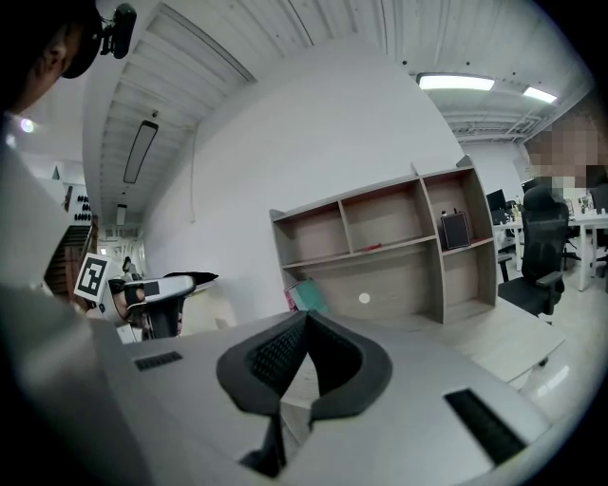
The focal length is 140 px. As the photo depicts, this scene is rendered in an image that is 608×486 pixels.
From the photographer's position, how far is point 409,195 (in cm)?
53.0

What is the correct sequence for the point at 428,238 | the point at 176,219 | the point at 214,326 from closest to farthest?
the point at 428,238, the point at 214,326, the point at 176,219

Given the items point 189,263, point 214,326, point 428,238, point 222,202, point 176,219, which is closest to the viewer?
point 428,238

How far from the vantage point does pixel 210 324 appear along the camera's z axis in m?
0.66

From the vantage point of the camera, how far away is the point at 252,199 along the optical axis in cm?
84.2

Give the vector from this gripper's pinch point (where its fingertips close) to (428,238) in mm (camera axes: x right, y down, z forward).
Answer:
(418, -61, 295)

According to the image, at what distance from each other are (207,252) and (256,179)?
2.386ft

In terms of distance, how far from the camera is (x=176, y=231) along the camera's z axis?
131.2 cm

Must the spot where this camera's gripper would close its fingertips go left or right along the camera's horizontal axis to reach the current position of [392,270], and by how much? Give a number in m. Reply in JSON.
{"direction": "right", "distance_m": 0.376}

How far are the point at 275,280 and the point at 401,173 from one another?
837mm

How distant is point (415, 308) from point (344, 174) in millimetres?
706

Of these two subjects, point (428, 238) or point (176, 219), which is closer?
point (428, 238)

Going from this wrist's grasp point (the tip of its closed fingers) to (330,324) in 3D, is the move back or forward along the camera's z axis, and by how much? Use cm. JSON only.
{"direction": "back", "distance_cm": 1.9}

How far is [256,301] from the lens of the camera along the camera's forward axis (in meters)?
0.85

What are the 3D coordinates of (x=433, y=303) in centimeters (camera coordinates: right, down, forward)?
(53.6, 26.7, 46.5)

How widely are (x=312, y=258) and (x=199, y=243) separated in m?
1.07

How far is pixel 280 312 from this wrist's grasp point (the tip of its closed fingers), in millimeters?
777

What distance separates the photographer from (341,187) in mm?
641

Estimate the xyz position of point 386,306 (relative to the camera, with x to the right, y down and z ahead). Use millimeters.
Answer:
(357, 299, 575)

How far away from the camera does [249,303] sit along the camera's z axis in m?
0.87

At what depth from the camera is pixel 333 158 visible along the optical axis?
649 mm

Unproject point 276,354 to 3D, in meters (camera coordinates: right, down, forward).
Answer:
(-0.018, 0.067, 0.070)

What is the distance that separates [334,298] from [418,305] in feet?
1.29

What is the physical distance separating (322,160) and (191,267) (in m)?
1.49

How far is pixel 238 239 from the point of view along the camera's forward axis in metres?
0.89

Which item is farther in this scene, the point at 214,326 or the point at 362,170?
the point at 214,326
